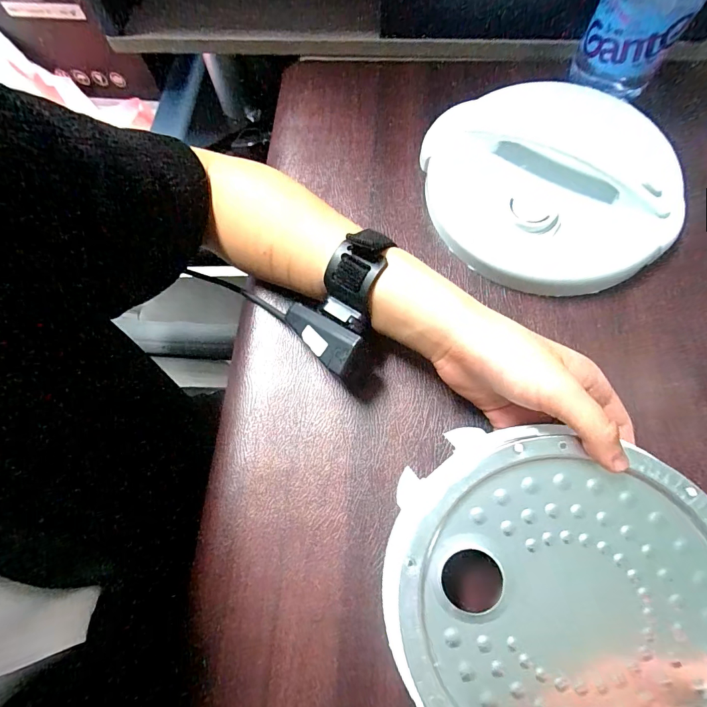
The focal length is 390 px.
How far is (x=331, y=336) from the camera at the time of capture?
10.57 inches

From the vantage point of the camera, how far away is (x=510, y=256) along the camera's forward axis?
309mm

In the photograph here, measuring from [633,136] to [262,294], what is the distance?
0.346 m

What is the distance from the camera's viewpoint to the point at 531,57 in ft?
1.330

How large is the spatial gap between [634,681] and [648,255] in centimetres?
28.0

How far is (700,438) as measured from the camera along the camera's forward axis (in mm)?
288

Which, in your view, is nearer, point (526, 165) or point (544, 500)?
point (544, 500)

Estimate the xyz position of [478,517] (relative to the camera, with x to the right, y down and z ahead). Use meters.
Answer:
(0.072, 0.094, 0.227)

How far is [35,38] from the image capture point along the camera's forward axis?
0.517m

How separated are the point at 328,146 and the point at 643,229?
0.282 metres

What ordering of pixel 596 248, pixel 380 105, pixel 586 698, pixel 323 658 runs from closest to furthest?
pixel 586 698 < pixel 323 658 < pixel 596 248 < pixel 380 105

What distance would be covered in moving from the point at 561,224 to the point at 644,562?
0.766 ft

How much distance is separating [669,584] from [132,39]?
65.0cm

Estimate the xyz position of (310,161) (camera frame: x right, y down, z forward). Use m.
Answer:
(-0.041, -0.185, 0.378)

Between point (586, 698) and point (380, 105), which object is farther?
point (380, 105)

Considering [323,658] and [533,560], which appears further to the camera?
[323,658]

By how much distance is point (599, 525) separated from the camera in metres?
0.219

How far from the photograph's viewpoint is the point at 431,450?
28.7cm

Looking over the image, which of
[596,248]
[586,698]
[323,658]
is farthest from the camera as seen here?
[596,248]

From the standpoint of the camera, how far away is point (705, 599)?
0.684 ft

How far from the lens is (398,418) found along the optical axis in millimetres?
296

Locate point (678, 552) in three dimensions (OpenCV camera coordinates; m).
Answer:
(0.175, 0.107, 0.212)

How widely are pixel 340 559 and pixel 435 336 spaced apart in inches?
6.45
